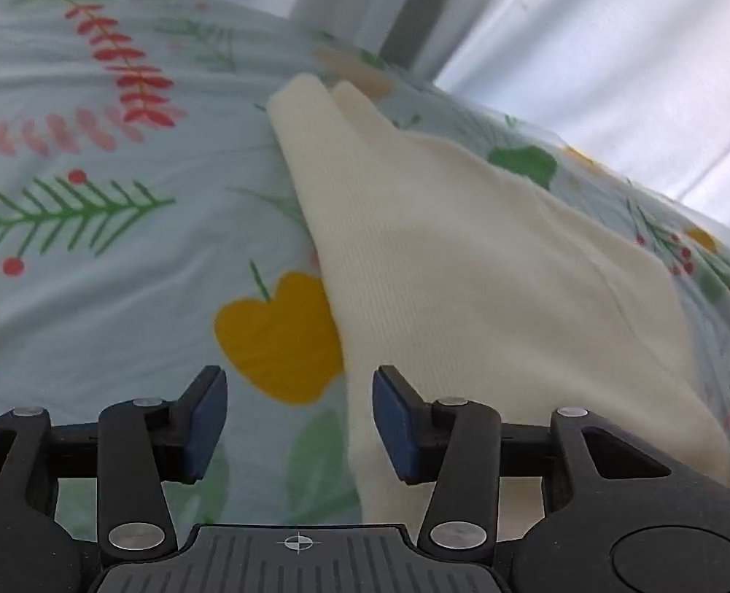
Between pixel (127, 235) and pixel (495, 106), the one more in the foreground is pixel (127, 235).
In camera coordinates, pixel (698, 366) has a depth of 369 millimetres.
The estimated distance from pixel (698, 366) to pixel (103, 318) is 407 millimetres.
